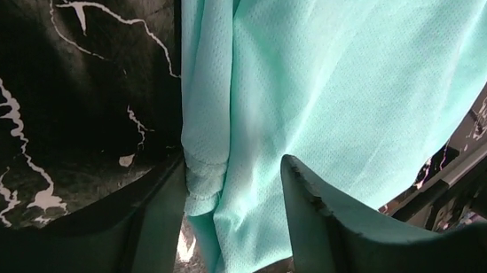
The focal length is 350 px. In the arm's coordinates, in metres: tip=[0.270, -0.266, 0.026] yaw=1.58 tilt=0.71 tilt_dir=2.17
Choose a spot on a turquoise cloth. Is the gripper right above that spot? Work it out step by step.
Turquoise cloth: at (346, 27)
Spot straight below the gripper: (233, 165)
Offset right in the image ≈ 0.044 m
Offset up in the image ≈ 0.056 m
Image right, in the arm's axes = (cos(yaw), sin(yaw)) = (cos(1.58), sin(1.58)) = (-0.009, 1.000)
Image up, in the arm's axes = (-sin(yaw), cos(yaw)) = (-1.000, -0.009)
Move = offset right × image right + offset up × image up = 0.044 × (-0.009, 1.000) + 0.056 × (-1.000, -0.009) = (-0.056, 0.043) m
Goal = tip + move = (0.270, -0.266) + (-0.056, 0.043) = (0.214, -0.223) m
Length of the move = √((-0.056)² + 0.043²) = 0.071 m
Lined up (within 0.02 m)? 0.071 ≥ 0.02, so no
